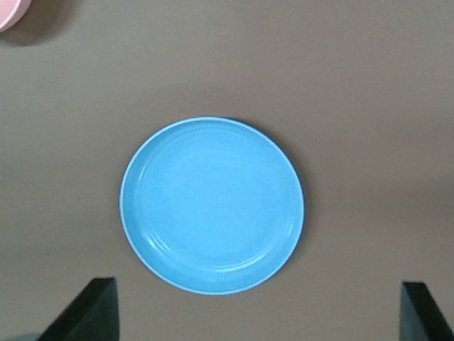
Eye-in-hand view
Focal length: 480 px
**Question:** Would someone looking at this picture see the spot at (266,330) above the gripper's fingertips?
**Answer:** Nope

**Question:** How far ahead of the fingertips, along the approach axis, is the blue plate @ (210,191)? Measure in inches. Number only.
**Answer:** 14.5

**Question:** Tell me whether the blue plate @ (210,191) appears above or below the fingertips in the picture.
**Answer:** Above

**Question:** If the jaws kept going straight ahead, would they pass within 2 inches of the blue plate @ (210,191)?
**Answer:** Nope

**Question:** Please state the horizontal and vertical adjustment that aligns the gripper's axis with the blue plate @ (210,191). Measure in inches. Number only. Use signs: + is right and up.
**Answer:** [-3.1, -2.5]

